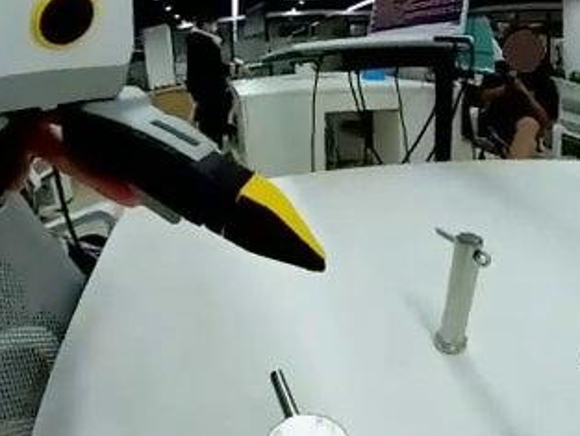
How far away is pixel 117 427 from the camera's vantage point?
154mm

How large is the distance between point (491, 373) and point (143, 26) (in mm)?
6097

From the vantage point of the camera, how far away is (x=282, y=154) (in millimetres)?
2040

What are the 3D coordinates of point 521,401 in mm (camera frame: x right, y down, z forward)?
(112, 82, 149)

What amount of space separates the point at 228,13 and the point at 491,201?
5613mm

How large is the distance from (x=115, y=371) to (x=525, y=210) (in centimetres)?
39.2

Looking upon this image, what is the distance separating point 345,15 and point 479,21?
4077 mm

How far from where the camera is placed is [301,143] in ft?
6.56

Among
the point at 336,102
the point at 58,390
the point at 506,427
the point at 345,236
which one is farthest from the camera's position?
the point at 336,102

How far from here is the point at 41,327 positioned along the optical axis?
231 millimetres

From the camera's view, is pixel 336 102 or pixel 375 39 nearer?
pixel 375 39

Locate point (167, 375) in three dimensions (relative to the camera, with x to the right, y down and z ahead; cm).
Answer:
(-6.5, 8.1, 18.7)

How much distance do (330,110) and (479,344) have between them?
1.79 meters

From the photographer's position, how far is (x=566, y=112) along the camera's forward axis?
2678mm

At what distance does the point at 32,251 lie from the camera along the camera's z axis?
25.5 centimetres

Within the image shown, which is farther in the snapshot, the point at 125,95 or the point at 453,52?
the point at 453,52

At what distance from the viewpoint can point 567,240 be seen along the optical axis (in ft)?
0.97

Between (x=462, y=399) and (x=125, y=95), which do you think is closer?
(x=462, y=399)

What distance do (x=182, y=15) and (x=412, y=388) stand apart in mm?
5989

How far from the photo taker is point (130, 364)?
0.643ft

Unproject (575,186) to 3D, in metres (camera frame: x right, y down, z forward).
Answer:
(0.386, -0.062, 0.435)

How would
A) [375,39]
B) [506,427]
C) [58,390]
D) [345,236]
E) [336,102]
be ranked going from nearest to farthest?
[506,427] → [58,390] → [345,236] → [375,39] → [336,102]

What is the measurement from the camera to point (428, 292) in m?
0.24
